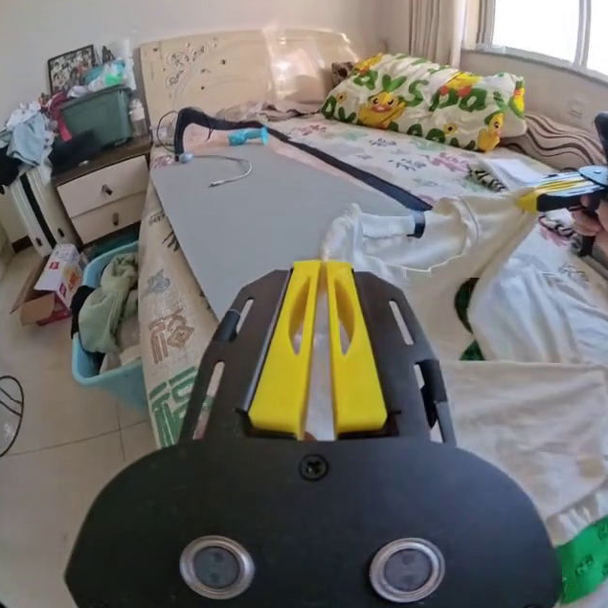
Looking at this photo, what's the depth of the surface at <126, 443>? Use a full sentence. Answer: In this image, the depth of the surface at <126, 443> is roughly 752 millimetres.
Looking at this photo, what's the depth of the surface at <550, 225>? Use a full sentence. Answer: In this image, the depth of the surface at <550, 225> is roughly 524 millimetres.
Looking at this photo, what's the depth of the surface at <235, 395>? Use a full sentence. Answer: In this image, the depth of the surface at <235, 395> is roughly 72 millimetres.
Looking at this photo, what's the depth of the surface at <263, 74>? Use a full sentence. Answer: In this image, the depth of the surface at <263, 74> is roughly 1567 millimetres.
